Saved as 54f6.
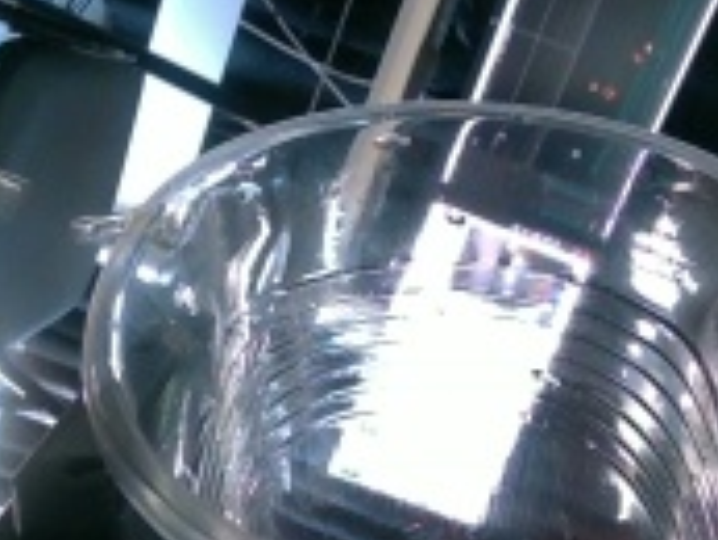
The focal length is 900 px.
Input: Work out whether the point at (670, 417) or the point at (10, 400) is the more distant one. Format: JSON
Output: {"result": "point at (10, 400)"}
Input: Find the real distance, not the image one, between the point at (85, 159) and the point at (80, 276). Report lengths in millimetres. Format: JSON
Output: {"result_mm": 204}
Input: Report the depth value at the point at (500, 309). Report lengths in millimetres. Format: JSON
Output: {"result_mm": 137}
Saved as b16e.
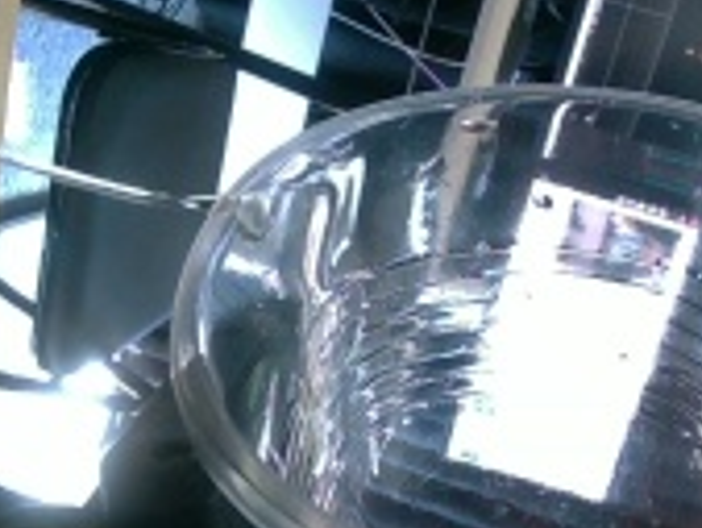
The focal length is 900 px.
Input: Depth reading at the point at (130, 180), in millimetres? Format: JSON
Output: {"result_mm": 984}
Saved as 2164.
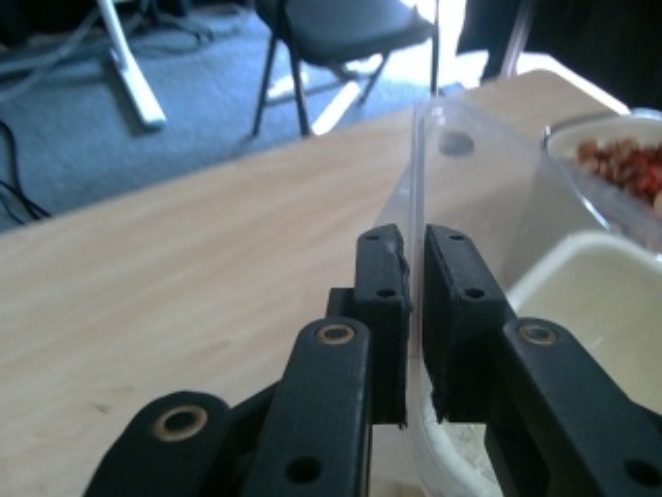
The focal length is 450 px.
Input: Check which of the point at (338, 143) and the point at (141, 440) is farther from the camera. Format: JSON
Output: {"result": "point at (338, 143)"}
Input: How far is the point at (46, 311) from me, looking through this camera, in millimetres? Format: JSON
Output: {"result_mm": 365}
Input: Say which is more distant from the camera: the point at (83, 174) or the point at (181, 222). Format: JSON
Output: {"result": "point at (83, 174)"}
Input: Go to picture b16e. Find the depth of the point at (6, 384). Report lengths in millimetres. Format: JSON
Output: {"result_mm": 1017}
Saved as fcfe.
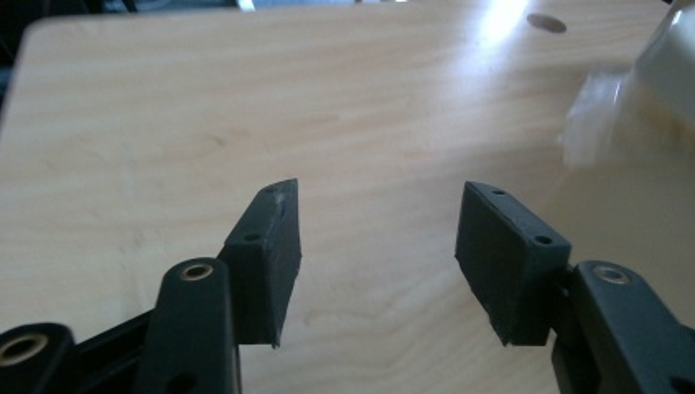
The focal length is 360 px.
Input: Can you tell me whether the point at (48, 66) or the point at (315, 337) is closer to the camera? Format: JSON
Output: {"result": "point at (315, 337)"}
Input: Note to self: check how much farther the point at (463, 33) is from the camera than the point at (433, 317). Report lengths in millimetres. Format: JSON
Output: {"result_mm": 202}
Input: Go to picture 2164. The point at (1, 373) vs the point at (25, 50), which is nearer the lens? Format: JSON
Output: {"result": "point at (1, 373)"}
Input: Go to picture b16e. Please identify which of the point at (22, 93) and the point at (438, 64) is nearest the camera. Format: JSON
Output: {"result": "point at (22, 93)"}
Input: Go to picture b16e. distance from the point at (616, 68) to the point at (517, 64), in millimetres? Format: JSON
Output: {"result_mm": 235}
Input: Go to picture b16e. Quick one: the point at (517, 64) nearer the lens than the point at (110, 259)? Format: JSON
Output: {"result": false}
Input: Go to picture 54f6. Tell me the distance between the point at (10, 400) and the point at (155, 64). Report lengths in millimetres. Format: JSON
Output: {"result_mm": 436}
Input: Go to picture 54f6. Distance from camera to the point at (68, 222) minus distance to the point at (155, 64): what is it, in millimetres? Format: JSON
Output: {"result_mm": 176}
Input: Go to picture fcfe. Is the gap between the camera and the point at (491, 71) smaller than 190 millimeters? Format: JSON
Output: {"result": false}
